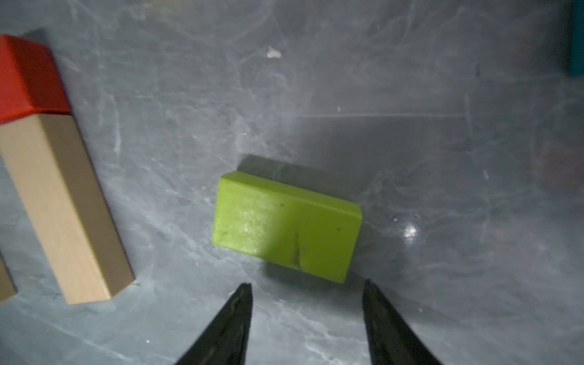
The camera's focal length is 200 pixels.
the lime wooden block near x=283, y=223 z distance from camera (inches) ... 3
